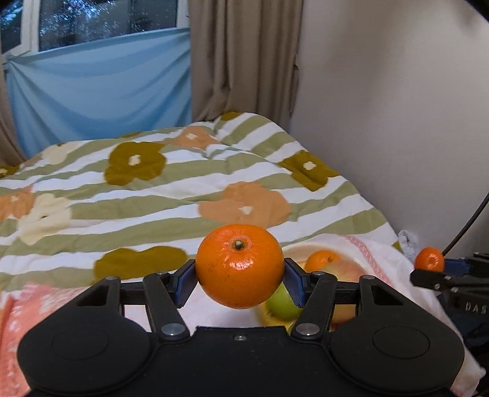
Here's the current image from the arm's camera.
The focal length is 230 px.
Query: Suppose the green apple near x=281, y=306 and the large orange near x=240, y=267 were aligned directly in front of the lens, one behind the other. Which would hide the other, the large orange near x=240, y=267 or the green apple?
Result: The large orange
Query: If depth is the z coordinate along the optical axis, pointing away from the lens, is the depth of the large orange near x=240, y=267 higher than that of the green apple?
Result: No
